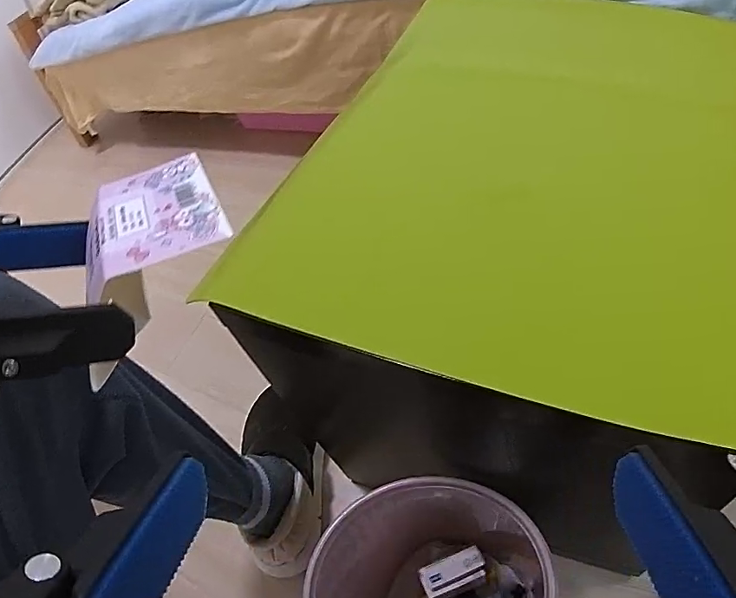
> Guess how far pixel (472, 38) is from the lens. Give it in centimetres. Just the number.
56.7
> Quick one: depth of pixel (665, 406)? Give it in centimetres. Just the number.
25.4
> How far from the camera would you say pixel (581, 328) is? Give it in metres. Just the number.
0.300
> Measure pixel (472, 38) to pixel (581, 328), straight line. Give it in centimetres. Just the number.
42.2
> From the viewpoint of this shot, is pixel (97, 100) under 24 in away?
No.
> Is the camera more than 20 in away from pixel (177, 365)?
Yes.
